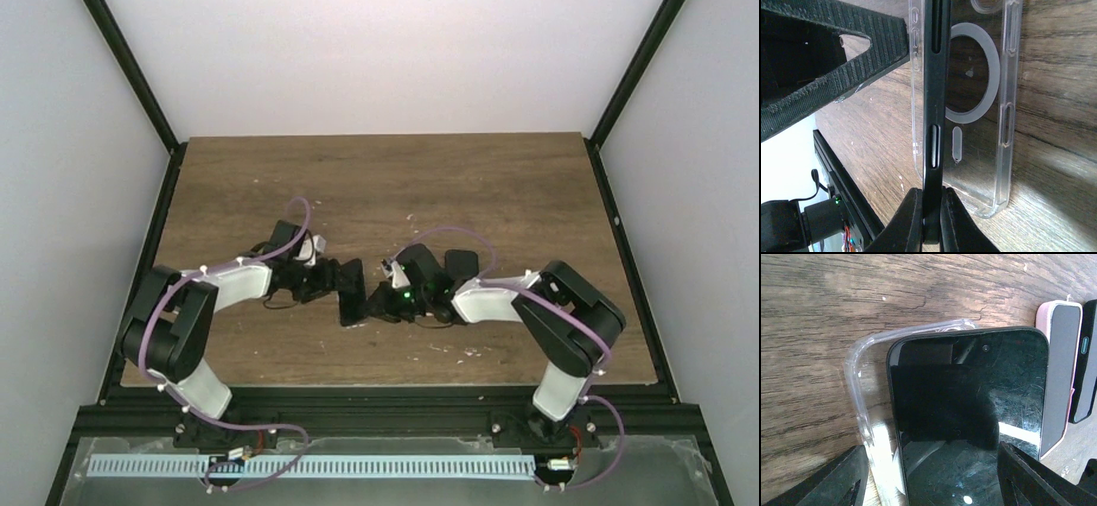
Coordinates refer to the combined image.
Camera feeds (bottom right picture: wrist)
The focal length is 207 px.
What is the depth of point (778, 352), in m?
0.071
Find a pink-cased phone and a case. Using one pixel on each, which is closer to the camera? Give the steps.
Pink-cased phone: pixel (1060, 374), depth ~ 20.0 cm
Case: pixel (866, 390), depth ~ 9.4 cm
Depths: 9.4 < 20.0
Answer: case
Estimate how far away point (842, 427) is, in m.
0.090
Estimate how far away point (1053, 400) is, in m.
0.199
